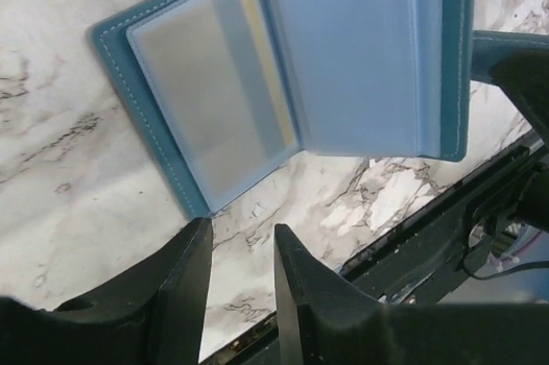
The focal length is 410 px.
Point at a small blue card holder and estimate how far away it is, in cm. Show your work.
Position in the image: (324, 44)
Edges: (126, 106), (471, 29)
Size in the image = √((471 − 126)² + (106 − 29)²) = 353 px
Actual size ≈ 13.3 cm
Distance from the camera = focal length × actual size / size in the image = 410 × 13.3 / 353 = 15.4 cm
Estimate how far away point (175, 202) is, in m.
0.200
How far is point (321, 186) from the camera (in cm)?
25.7
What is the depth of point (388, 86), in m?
0.169
